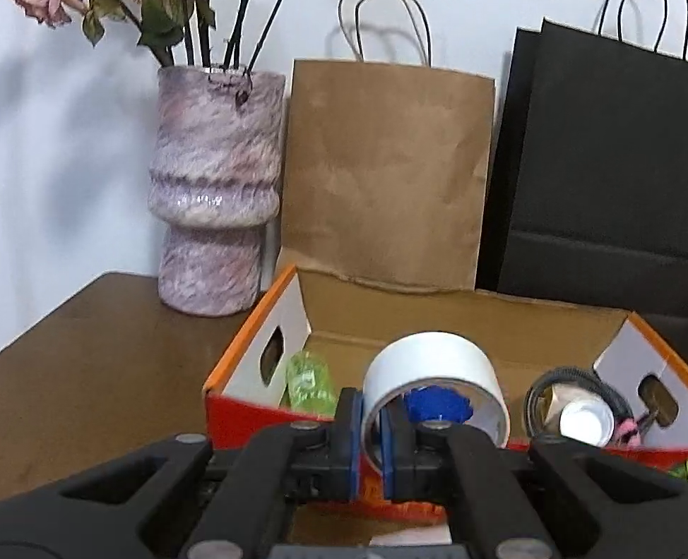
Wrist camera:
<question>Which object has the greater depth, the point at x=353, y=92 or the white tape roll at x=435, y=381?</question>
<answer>the point at x=353, y=92</answer>
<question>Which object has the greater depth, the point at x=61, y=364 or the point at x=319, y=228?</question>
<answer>the point at x=319, y=228</answer>
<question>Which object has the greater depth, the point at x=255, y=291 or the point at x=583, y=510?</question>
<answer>the point at x=255, y=291</answer>
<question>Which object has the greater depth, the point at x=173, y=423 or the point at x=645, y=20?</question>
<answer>the point at x=645, y=20</answer>
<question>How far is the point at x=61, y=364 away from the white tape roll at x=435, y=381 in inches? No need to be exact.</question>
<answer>15 inches</answer>
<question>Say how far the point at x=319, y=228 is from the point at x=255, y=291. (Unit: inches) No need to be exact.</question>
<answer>4 inches</answer>
